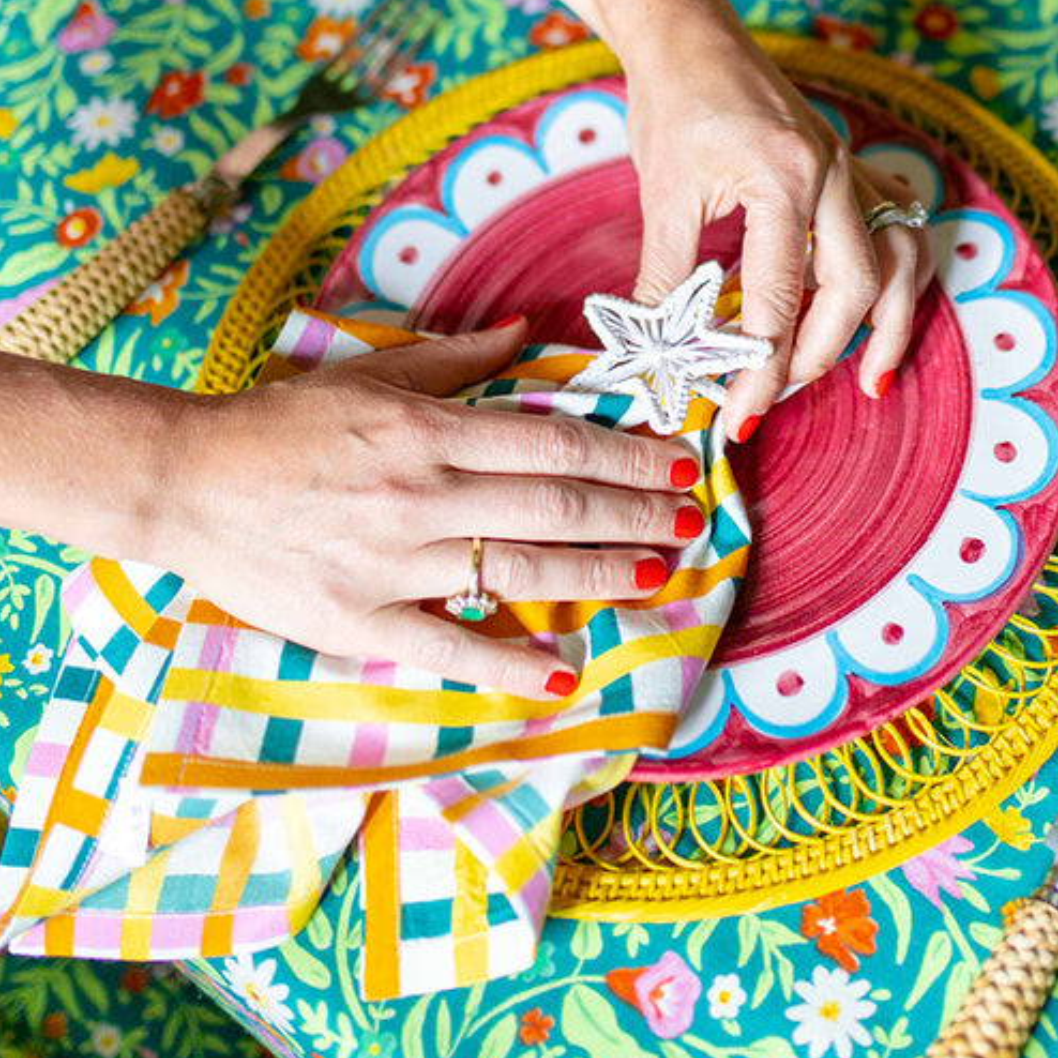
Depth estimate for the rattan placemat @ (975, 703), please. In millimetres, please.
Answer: 757 mm
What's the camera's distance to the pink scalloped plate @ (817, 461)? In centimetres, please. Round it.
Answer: 79 cm
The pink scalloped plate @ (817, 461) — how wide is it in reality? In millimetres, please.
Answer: 245 mm
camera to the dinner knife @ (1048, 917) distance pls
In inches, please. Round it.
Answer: 28 in
